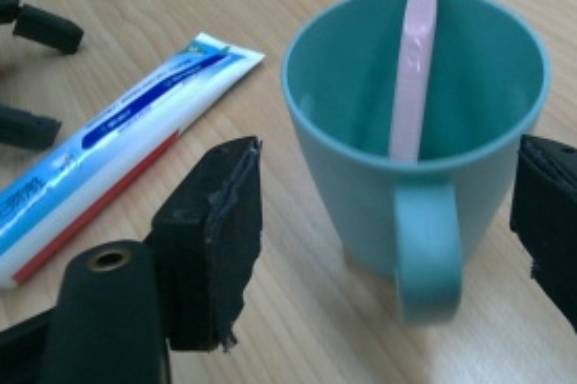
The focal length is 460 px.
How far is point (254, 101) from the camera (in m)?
0.289
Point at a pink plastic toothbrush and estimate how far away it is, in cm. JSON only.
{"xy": [420, 19], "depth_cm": 16.8}
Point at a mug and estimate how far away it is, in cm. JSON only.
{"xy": [410, 210], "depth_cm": 12.5}
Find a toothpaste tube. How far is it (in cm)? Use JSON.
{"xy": [5, 240], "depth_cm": 20.4}
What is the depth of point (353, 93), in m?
0.204
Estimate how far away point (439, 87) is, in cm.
20.4
